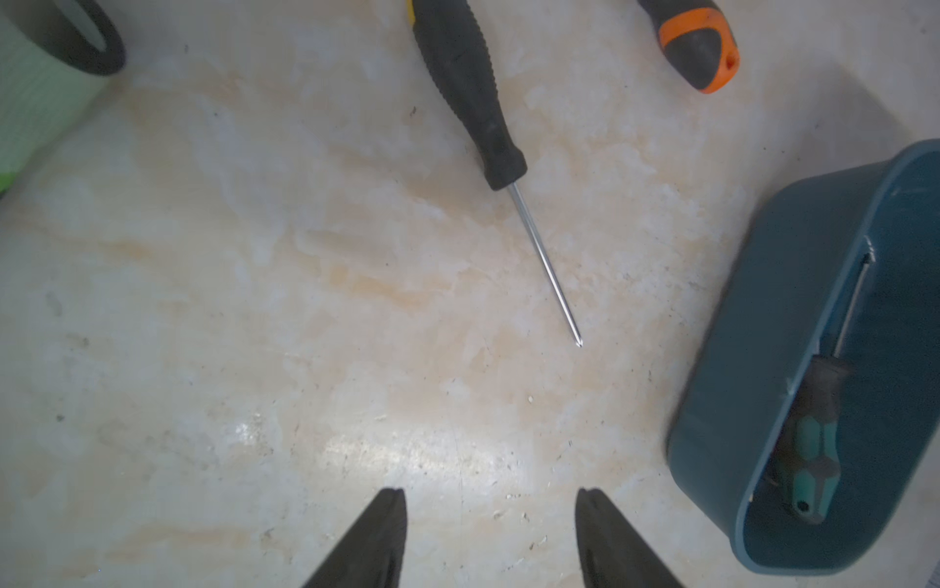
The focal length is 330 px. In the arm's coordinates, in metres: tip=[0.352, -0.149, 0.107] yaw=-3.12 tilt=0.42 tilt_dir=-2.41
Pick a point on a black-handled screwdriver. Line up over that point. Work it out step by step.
Black-handled screwdriver: at (464, 92)
Where the gripper would land: (426, 373)
Offset right in the picture ~ 0.019 m
Offset up in the picture ~ 0.127 m
Picture right, in the arm's axes = (cos(yaw), sin(yaw)) = (cos(-3.12), sin(-3.12)) = (-1.000, -0.022)
Picture up, in the arm's axes = (-sin(yaw), cos(yaw)) = (0.022, -1.000)
Move = offset right * picture right + offset up * picture up = 0.019 * (-1.000, -0.022) + 0.127 * (0.022, -1.000) = (-0.016, -0.127) m
Target = tip + move = (0.352, -0.149) + (-0.016, -0.127) = (0.336, -0.276) m
Distance to move = sqrt((-0.016)**2 + (-0.127)**2) = 0.128 m
Lined up before moving (within 0.02 m)? 0.128 >= 0.02, so no
